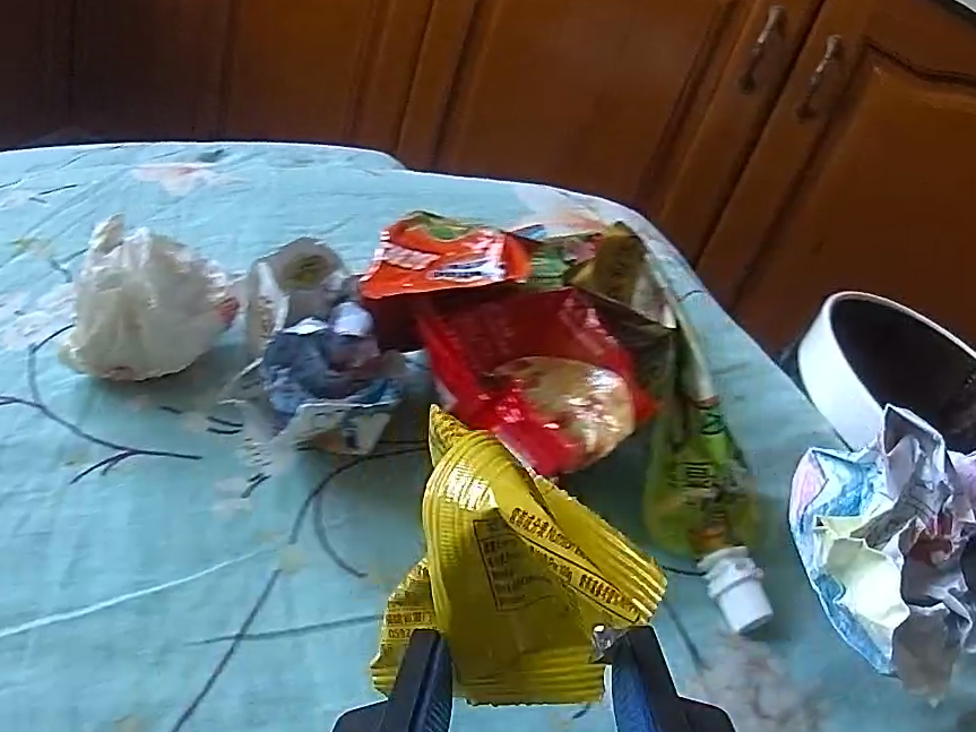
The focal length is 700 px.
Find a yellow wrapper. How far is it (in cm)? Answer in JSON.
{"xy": [519, 573], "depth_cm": 10.8}
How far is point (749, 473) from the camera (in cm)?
27.8
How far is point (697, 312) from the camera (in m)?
0.355
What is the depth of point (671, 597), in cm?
22.3
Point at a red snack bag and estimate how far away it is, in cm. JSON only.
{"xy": [424, 250], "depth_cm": 23.0}
